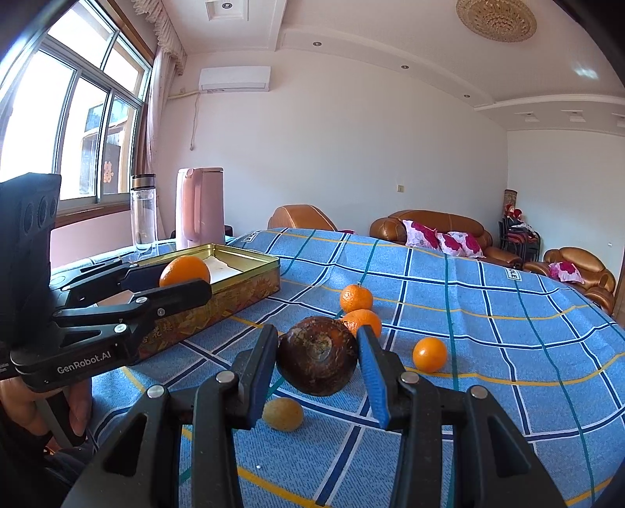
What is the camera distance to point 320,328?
0.114 m

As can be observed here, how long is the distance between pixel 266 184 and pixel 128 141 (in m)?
1.600

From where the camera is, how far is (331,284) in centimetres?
41.8

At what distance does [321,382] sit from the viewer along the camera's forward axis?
0.102m

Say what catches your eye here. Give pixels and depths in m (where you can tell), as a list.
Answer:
- tin (250, 281): 0.328 m
- pink kettle (200, 207): 0.499 m
- clear bottle (143, 211)
- brown fruit (365, 321)
- small yellowish fruit (282, 414): 0.138 m

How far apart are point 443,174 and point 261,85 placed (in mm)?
2635

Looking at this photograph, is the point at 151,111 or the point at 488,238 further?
the point at 488,238

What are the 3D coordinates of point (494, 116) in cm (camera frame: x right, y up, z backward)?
(305.4, 259.7, -257.6)

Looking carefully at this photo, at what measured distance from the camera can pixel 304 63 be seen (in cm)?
205.8

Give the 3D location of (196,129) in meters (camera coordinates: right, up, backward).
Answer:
(-1.304, 1.534, -2.073)

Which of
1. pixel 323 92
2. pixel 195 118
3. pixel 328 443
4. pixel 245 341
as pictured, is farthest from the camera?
pixel 323 92

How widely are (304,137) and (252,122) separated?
60.6 cm

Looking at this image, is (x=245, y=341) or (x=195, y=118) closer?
(x=245, y=341)

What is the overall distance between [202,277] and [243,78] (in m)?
2.746

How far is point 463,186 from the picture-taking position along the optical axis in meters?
2.986

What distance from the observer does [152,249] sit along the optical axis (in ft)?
1.476

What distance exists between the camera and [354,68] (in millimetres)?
2188

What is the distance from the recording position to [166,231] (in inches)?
91.23
